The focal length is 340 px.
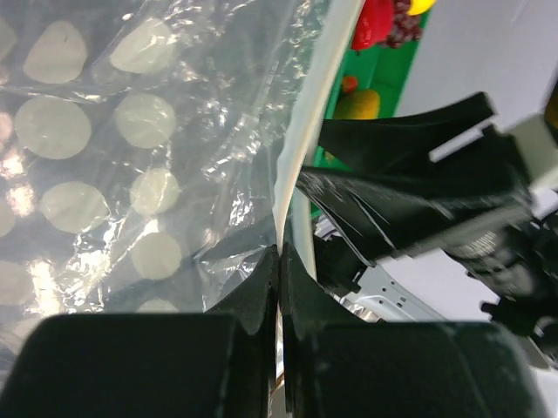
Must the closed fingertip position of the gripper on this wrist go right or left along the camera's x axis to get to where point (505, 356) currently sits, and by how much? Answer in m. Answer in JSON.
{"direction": "right", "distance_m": 0.024}

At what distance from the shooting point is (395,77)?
1.848 ft

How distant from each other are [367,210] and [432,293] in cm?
69.3

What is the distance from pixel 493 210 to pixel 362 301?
13.58 inches

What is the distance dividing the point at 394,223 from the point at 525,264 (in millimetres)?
105

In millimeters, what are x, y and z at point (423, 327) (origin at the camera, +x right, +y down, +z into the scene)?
(14, 12, 35)

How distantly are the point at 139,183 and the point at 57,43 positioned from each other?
0.375 feet

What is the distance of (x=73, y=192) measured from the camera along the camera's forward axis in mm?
269

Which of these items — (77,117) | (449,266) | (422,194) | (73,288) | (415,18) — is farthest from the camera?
(449,266)

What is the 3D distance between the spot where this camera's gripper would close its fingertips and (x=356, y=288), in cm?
36.8

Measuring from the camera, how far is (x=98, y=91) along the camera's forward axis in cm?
25.5

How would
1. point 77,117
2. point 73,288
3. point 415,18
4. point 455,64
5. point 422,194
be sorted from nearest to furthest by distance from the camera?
point 422,194 < point 77,117 < point 73,288 < point 415,18 < point 455,64

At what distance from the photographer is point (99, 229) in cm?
28.8

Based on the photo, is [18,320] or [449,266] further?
[449,266]

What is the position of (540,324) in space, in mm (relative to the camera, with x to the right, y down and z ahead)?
(191, 85, 251)

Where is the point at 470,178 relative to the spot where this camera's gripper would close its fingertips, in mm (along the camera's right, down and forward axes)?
(105, -37, 39)

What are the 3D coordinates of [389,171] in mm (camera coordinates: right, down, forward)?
(79, -30, 256)

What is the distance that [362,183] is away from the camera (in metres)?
0.199

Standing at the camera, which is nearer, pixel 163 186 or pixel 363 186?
pixel 363 186

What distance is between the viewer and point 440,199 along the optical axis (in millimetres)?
183

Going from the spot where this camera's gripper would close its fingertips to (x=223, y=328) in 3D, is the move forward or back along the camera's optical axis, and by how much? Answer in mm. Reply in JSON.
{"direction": "back", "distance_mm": 112}

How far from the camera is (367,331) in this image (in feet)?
0.114

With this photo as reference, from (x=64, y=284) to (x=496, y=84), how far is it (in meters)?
0.689

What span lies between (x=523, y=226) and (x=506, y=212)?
7.6 cm

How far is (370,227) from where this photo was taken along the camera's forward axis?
0.725 feet

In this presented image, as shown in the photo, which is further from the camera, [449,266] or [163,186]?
[449,266]

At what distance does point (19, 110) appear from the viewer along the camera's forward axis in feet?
0.759
